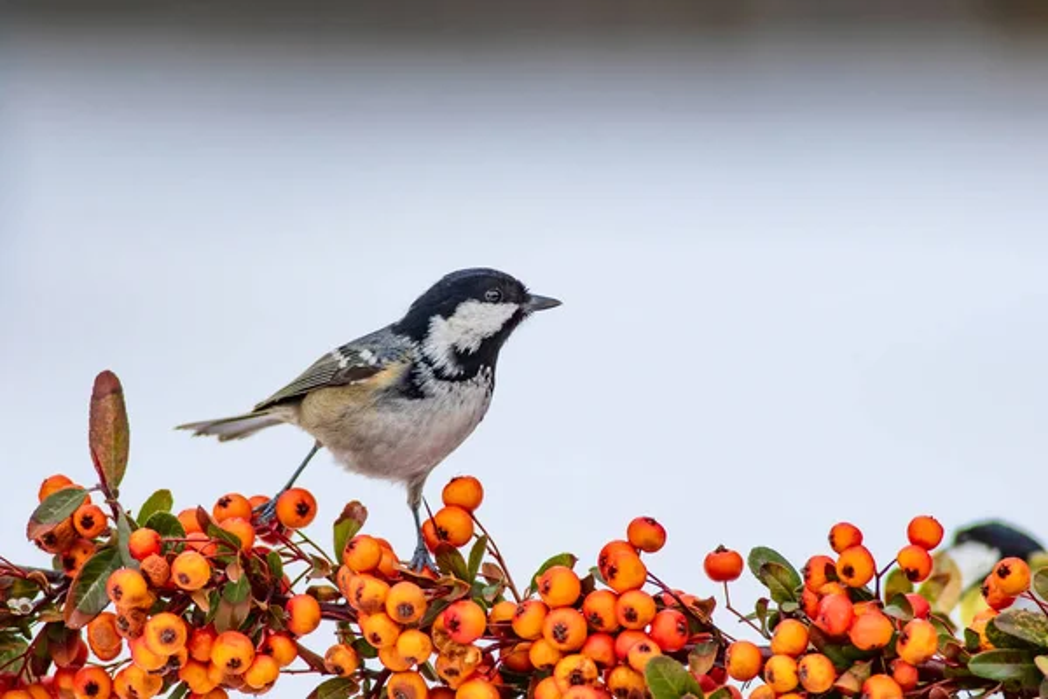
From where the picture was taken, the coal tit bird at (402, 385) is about 53.3 cm away.
